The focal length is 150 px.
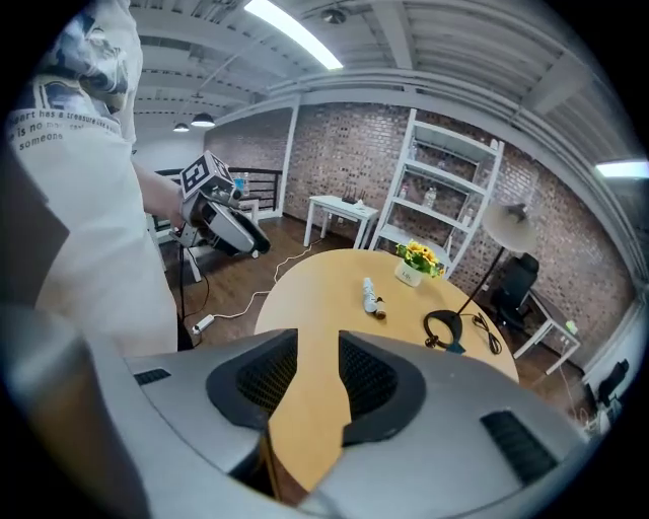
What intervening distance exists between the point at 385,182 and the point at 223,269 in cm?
247.2

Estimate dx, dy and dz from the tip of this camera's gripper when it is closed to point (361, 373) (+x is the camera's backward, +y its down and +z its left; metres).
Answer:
(0.027, 0.023, -0.032)

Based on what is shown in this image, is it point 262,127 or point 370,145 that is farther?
point 262,127

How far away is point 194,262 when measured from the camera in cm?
117.0

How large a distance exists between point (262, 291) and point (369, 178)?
7.157ft

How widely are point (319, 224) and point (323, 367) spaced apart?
281.2 cm

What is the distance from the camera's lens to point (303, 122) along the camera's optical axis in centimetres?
241.0

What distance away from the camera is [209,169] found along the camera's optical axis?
0.19 metres

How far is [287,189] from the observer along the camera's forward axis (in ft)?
10.18

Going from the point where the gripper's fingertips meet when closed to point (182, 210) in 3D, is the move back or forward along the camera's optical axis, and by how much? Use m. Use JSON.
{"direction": "forward", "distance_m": 0.085}

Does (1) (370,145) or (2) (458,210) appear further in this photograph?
(1) (370,145)

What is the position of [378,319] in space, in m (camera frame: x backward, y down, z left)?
(-0.428, 0.205, -0.176)

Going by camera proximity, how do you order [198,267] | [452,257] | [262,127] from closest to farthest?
[198,267] → [452,257] → [262,127]

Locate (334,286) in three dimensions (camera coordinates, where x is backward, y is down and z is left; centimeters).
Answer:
(-53.1, 11.8, -4.7)

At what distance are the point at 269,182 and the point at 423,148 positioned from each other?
283.1cm

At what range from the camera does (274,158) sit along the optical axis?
2998mm

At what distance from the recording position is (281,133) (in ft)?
8.86

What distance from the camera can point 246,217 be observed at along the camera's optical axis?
0.28 metres

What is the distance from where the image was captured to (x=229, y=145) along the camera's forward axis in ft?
11.99

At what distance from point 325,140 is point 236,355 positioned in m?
3.06

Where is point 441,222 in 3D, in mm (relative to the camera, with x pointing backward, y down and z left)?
(-1818, -431, -1711)

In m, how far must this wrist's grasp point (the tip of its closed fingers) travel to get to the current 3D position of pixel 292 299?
0.35

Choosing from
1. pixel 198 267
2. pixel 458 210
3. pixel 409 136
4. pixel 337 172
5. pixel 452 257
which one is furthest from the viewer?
pixel 337 172

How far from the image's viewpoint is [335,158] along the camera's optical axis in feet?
7.79

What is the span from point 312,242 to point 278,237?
56.9 cm

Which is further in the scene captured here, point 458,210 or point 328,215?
point 328,215

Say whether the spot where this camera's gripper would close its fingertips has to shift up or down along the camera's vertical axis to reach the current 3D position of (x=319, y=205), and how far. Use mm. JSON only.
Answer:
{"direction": "up", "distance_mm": 676}
